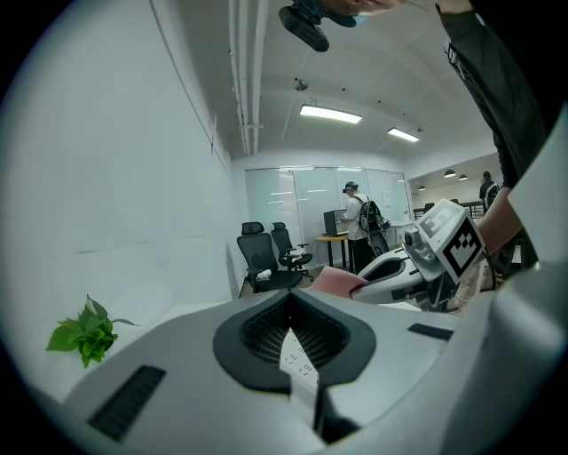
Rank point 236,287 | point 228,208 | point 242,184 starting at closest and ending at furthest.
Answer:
point 236,287 → point 228,208 → point 242,184

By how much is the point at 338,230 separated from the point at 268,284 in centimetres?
162.7

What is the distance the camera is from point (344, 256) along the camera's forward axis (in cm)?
284.5

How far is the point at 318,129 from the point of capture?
118.46 inches

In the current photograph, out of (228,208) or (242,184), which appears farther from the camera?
(242,184)

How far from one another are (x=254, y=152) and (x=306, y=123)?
1510mm

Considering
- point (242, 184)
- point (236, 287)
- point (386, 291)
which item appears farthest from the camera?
point (242, 184)

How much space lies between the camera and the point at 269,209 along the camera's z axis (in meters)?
2.81

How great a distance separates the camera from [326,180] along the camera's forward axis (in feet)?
10.12

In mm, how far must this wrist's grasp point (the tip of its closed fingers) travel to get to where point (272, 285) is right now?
1436

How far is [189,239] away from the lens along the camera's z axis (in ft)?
2.62

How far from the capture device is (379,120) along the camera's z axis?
252.5 cm

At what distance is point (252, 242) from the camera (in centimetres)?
175.1

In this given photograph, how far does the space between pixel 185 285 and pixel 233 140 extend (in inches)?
120.88

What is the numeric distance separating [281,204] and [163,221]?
95.73 inches

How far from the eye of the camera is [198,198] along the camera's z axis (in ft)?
3.26

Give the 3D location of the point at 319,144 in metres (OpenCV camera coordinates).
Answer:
(0.854, -2.096, 3.035)

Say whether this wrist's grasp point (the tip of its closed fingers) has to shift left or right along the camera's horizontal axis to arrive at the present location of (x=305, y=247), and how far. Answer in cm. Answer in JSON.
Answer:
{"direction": "right", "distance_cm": 42.9}

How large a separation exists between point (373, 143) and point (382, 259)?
4.95 m

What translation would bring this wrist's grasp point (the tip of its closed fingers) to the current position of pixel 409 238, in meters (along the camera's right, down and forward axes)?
(0.178, -0.036, 0.050)

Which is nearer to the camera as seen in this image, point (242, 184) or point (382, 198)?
point (242, 184)

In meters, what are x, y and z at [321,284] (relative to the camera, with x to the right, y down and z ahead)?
(0.052, 0.085, 0.184)

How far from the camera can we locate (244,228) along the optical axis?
1763mm

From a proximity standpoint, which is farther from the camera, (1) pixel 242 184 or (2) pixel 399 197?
(2) pixel 399 197

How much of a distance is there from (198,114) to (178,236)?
44.33 inches

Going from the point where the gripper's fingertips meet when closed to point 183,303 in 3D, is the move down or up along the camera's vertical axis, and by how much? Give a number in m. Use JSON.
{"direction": "down", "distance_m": 0.371}

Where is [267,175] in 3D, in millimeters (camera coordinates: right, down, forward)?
(-409, -1126, 2807)
